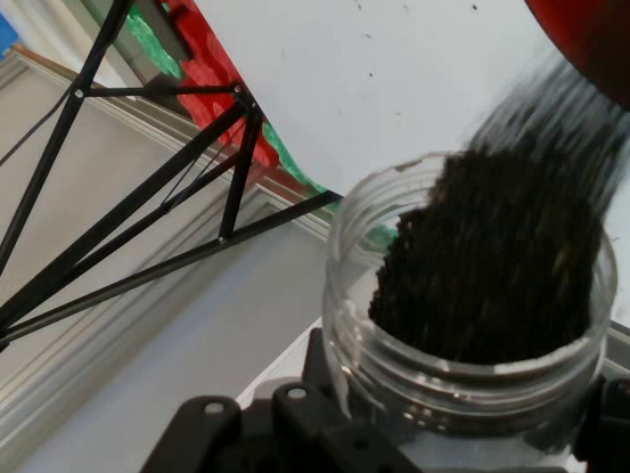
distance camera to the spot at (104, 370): 40.5 in
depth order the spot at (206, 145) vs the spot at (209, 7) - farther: the spot at (206, 145)
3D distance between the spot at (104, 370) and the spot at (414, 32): 30.9 in
